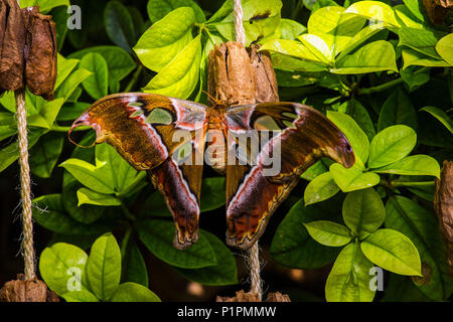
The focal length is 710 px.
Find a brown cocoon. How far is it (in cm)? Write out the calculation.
Pixel: (40, 52)
Edges: (36, 7), (45, 99)
Apparent size = √((45 − 36)² + (99 − 7)²) = 92 px
Actual size ≈ 6.1 cm
Distance from the camera = focal length × actual size / apparent size = 710 × 6.1 / 92 = 47.1 cm
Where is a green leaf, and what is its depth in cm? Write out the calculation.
Pixel: (168, 252)
Edges: (136, 227), (215, 264)
Apparent size = √((215 − 136)² + (264 − 227)²) = 87 px
Actual size ≈ 6.6 cm
Distance from the camera = focal length × actual size / apparent size = 710 × 6.6 / 87 = 53.9 cm
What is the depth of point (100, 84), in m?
0.565
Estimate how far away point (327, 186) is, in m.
0.474
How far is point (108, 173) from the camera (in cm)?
52.0
